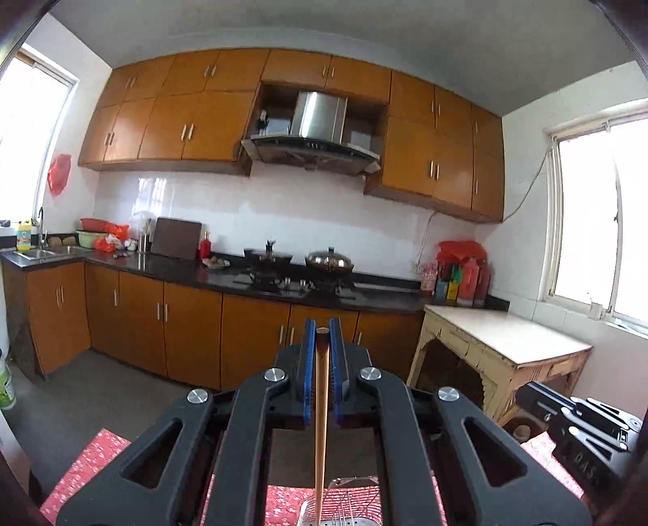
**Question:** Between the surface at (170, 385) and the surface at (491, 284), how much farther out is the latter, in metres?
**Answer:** 0.46

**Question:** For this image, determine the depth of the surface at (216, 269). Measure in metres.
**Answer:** 1.56

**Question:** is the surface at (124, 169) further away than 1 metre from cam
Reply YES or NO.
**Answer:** YES.

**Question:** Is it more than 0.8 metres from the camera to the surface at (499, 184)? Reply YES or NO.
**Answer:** YES.

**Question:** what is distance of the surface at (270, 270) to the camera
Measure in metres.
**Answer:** 1.52

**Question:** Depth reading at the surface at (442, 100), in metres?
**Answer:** 1.46

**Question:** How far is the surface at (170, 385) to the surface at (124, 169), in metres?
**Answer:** 1.77

